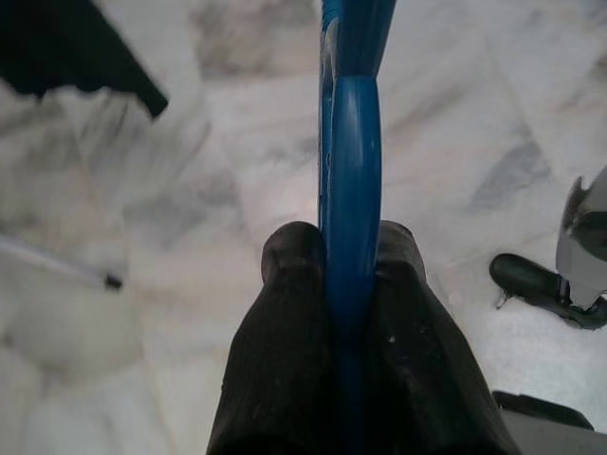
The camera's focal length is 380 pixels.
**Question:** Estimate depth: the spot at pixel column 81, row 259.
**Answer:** 804 mm

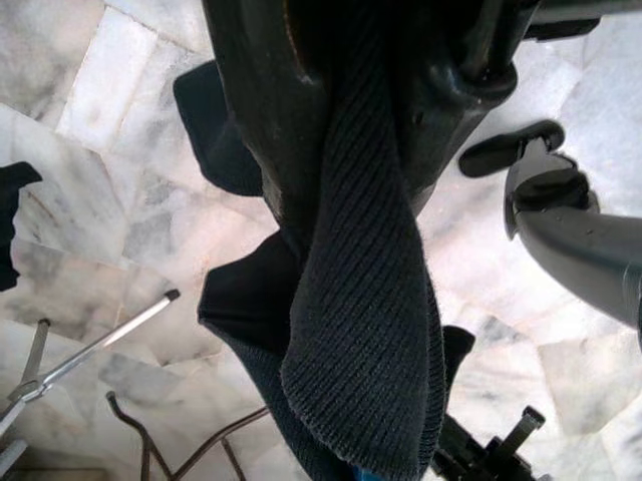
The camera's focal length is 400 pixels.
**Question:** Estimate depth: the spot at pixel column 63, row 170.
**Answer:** 910 mm

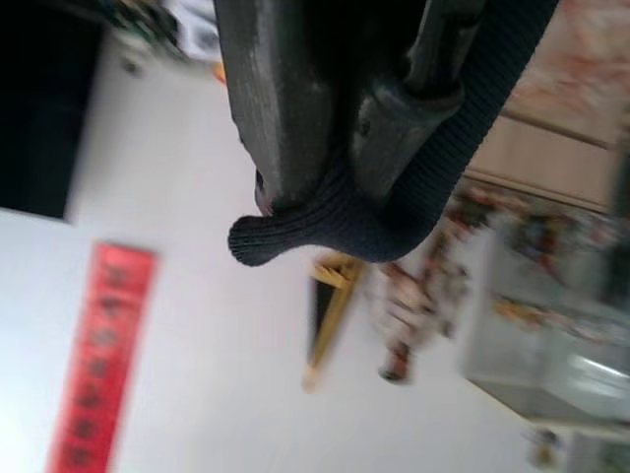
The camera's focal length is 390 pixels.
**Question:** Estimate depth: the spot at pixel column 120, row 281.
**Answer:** 1281 mm

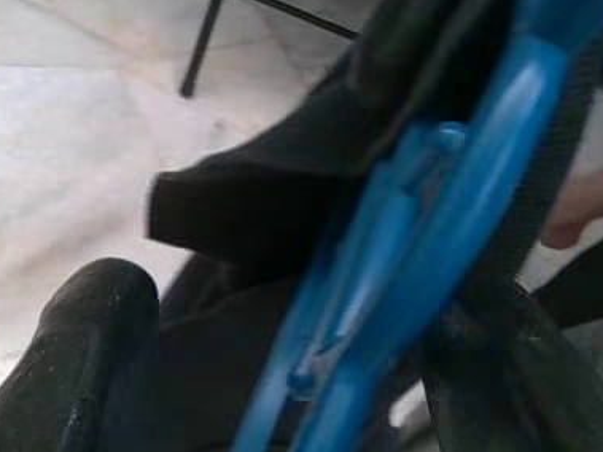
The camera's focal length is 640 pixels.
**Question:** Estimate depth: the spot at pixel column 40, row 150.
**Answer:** 905 mm

